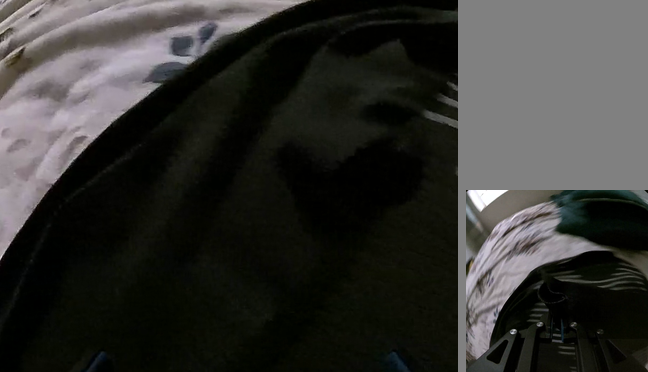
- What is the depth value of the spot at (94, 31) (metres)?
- 0.252 m
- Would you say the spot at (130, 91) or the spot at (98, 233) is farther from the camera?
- The spot at (130, 91)
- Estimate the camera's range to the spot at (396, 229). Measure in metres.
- 0.142 m
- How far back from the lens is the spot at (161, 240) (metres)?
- 0.154 m
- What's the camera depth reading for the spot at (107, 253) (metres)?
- 0.157 m
